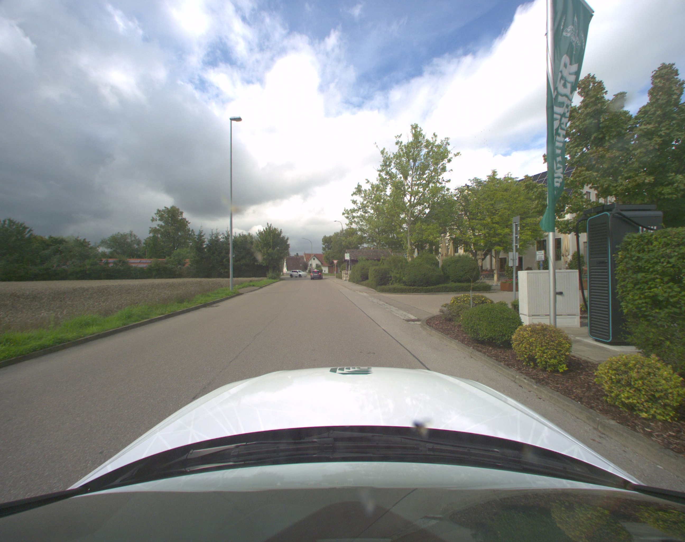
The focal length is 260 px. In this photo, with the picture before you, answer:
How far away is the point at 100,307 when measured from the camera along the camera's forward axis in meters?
8.62

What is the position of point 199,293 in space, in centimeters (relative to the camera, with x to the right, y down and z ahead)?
(-842, 132, 1458)

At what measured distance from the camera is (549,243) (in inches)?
170

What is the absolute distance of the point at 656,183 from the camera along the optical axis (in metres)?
6.42

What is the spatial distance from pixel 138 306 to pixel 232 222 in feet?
31.9

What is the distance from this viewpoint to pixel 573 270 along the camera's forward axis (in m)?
5.79

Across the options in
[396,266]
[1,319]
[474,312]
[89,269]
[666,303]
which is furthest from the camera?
[89,269]

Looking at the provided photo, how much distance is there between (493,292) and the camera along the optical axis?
584 inches

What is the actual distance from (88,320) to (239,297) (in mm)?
9299

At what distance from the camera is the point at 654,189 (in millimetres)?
6322

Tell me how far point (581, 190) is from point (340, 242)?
35.4 metres

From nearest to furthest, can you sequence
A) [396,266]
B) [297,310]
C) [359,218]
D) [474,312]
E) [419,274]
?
1. [474,312]
2. [297,310]
3. [419,274]
4. [396,266]
5. [359,218]

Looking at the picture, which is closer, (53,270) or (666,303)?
(666,303)

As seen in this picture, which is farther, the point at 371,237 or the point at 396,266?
the point at 371,237

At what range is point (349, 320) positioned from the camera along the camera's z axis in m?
7.83

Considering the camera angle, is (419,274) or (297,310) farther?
(419,274)

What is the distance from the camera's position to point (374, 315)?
858cm

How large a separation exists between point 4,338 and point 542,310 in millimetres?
11500

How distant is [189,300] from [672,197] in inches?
701

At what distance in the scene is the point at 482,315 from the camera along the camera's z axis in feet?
15.1

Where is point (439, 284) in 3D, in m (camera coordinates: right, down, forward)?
(5.46, 0.88, 15.10)

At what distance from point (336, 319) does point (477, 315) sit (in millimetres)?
4470

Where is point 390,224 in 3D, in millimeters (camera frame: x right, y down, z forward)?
(6015, -6154, 35922)
